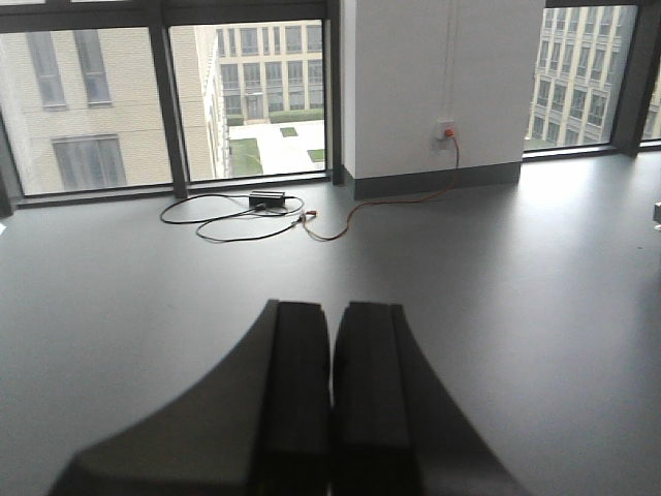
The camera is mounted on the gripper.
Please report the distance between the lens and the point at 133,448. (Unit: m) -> I'd estimate 0.07 metres.
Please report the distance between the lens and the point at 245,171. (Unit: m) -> I'd estimate 2.84 metres.
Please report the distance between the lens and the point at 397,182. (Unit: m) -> I'd estimate 2.24 metres.
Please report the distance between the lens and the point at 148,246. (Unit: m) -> I'd estimate 2.07 metres.
